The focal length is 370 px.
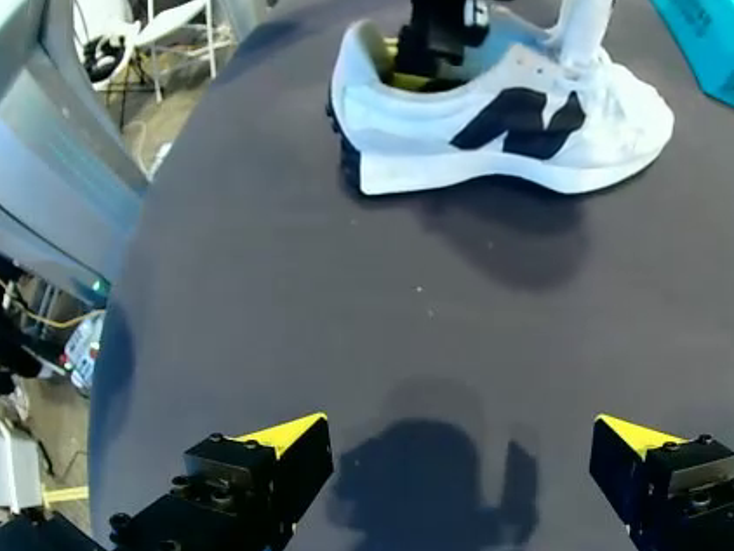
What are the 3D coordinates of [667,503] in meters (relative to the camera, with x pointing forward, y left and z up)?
(0.047, -0.060, -0.050)

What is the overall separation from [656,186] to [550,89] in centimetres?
16.4

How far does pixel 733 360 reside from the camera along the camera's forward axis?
17.8cm

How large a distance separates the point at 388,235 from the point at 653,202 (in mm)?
233

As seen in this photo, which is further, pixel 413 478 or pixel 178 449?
pixel 178 449

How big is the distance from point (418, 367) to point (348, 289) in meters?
0.074

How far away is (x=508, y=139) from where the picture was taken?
8.59 inches

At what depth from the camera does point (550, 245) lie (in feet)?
0.808

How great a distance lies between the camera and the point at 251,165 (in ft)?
1.074

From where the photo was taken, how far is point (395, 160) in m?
0.254

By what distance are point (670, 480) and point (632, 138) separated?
255 mm

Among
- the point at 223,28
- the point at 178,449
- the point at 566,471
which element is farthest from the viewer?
the point at 223,28

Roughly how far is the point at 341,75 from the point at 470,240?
0.149m

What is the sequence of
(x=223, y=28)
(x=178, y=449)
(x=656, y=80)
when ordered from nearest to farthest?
(x=178, y=449)
(x=656, y=80)
(x=223, y=28)

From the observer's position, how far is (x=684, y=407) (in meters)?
0.179

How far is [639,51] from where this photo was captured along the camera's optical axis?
32.1 cm

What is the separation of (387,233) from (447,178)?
6.2cm

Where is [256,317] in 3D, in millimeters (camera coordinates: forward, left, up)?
(269, 85, -30)

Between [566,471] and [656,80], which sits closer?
[566,471]

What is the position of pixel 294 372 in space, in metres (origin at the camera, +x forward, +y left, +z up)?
(0.249, 0.053, -0.067)

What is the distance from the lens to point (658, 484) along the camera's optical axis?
2.06 inches

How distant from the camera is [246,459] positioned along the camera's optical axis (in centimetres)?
7.5

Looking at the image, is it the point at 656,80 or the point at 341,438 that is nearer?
the point at 341,438
